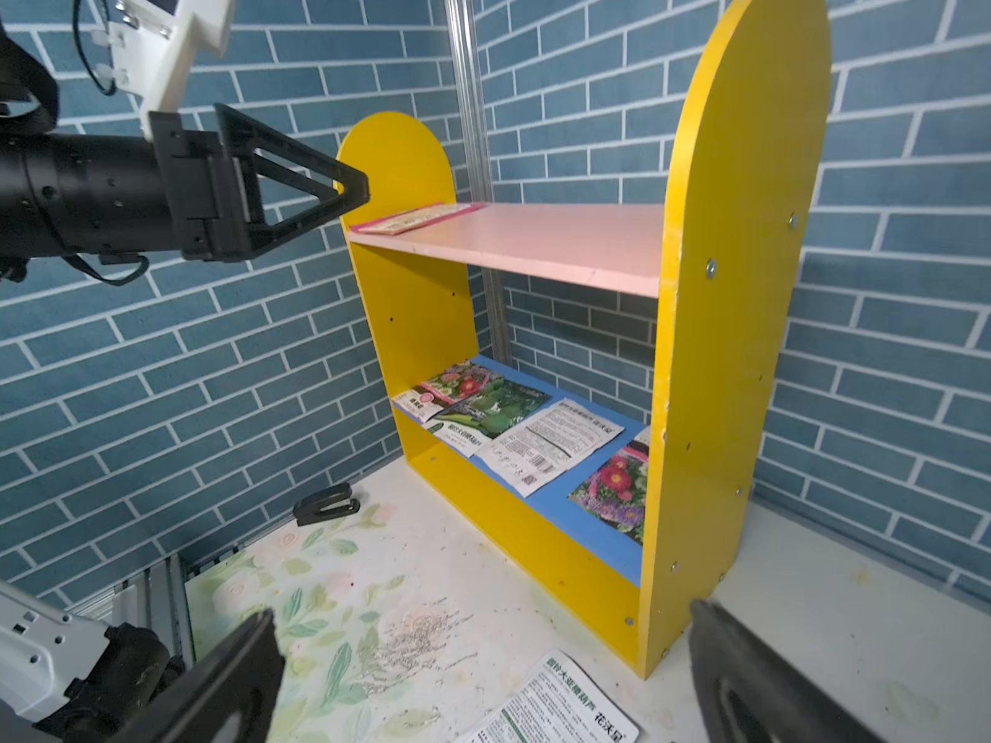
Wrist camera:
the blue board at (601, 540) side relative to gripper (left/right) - Right
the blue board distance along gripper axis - 25.3cm
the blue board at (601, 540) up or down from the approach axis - Down
